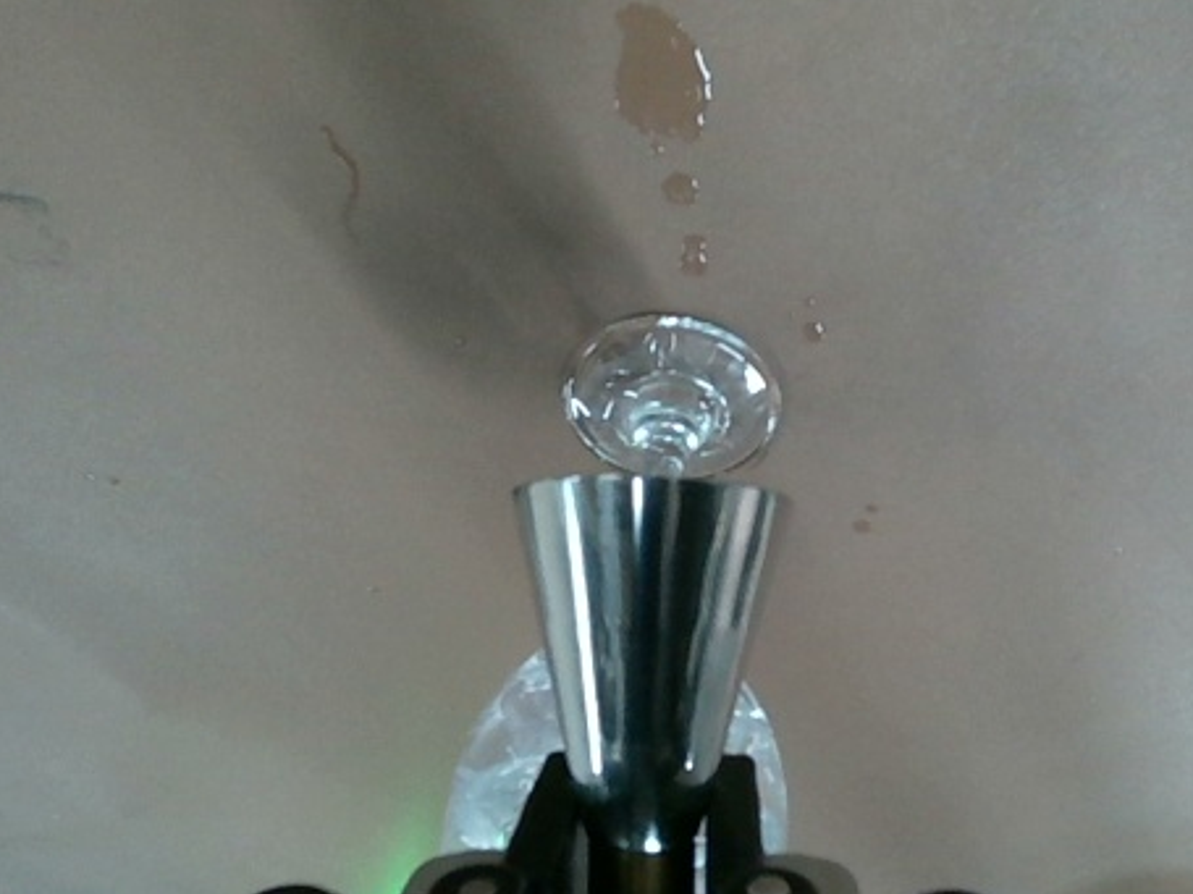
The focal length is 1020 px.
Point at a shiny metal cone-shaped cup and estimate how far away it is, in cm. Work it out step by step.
Pixel: (646, 562)
Edge pixels: (622, 847), (648, 479)
Apparent size = √((648 - 622)² + (847 - 479)²) = 369 px
True size ≈ 5.0 cm
Depth = focal length × true size / apparent size = 1020 × 5.0 / 369 = 13.8 cm
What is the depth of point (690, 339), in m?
0.308
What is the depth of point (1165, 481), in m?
0.341
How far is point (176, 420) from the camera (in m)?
0.350
